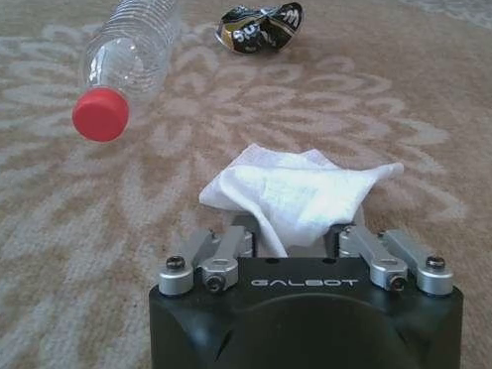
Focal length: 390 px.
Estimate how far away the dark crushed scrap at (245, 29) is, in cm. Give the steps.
Physical size ≈ 9.3 cm
Edges: (216, 32), (300, 25)
Size in pixels = √((300 - 216)² + (32 - 25)²) = 84 px
Distance from the camera = focal length × physical size / size in pixels = 390 × 9.3 / 84 = 43.2 cm
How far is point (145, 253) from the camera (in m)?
0.202
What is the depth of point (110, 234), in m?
0.210
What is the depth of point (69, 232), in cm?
20.7
